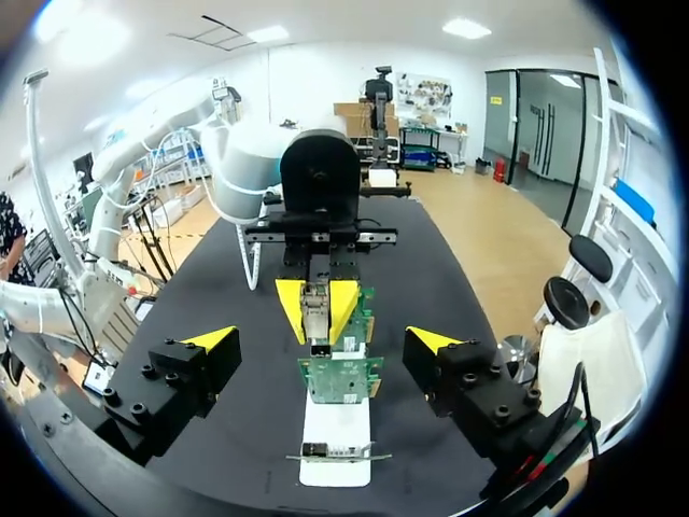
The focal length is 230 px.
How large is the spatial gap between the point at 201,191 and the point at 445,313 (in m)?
4.064

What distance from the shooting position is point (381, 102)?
6.327 feet

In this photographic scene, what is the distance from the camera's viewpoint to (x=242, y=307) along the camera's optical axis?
39.1cm

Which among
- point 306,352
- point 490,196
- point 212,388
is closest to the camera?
point 212,388

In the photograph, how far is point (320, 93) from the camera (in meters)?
3.248

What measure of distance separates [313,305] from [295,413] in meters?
0.203

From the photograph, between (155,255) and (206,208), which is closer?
(155,255)

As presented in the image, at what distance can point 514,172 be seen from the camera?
3.018m

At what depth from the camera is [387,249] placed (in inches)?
20.12

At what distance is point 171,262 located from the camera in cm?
183.7

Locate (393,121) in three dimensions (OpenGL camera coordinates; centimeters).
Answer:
(98.3, 202.3, -302.3)

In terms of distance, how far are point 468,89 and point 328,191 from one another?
5009 millimetres

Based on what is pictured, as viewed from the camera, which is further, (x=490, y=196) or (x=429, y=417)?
(x=490, y=196)

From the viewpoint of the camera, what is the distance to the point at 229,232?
0.622 meters

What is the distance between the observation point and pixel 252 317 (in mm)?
372

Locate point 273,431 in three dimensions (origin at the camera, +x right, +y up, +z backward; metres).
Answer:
(-0.070, -0.225, -0.211)

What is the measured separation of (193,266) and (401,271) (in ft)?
1.611

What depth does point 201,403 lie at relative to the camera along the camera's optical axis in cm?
6.4

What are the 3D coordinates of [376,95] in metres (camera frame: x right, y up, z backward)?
(0.469, 1.592, -1.889)

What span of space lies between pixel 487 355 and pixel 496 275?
1873 millimetres

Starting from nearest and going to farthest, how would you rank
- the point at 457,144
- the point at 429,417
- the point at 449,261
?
the point at 429,417
the point at 449,261
the point at 457,144

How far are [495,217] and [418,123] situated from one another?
2.392 metres

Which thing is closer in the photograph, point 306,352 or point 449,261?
point 306,352
